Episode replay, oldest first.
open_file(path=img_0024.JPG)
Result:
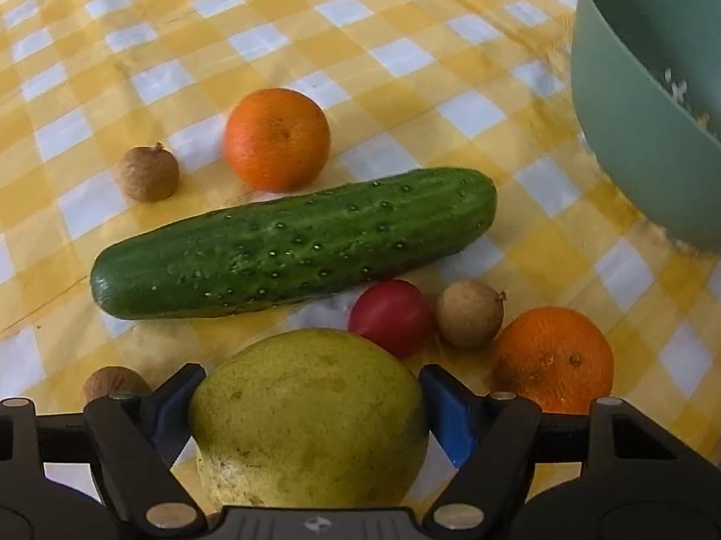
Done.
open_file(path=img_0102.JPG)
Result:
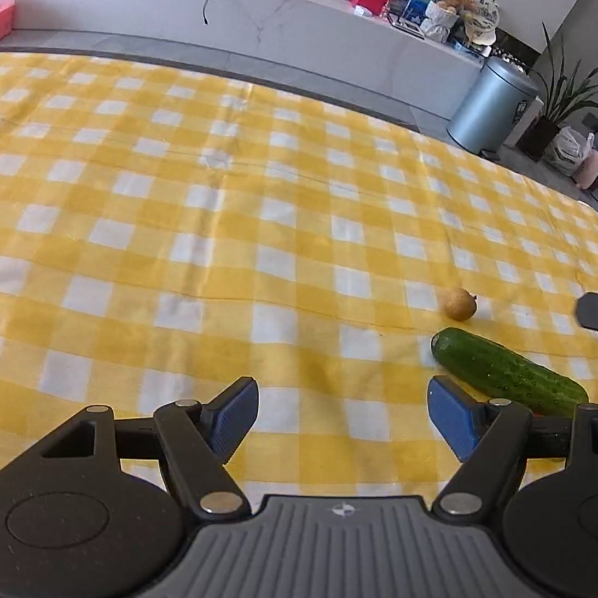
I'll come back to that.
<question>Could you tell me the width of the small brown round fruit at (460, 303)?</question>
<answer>3.2 centimetres</answer>
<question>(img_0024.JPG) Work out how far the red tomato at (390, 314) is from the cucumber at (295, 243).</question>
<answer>4.0 centimetres</answer>
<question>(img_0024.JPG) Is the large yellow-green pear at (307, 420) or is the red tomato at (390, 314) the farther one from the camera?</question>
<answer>the red tomato</answer>
